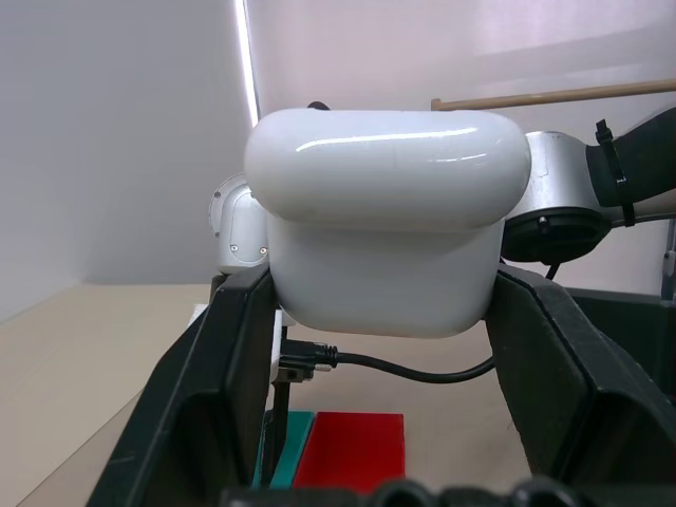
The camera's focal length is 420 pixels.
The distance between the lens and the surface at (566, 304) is 7.3 centimeters.
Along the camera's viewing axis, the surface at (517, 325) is 8.1 centimeters out.
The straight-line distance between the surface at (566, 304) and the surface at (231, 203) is 22.0 centimeters.
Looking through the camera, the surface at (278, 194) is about 7.5 centimeters away.
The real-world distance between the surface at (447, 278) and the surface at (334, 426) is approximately 28.5 centimeters.
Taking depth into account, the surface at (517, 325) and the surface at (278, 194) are 5.2 centimeters apart.
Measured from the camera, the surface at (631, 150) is 23.9 centimeters away.
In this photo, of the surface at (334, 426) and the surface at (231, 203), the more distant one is the surface at (334, 426).
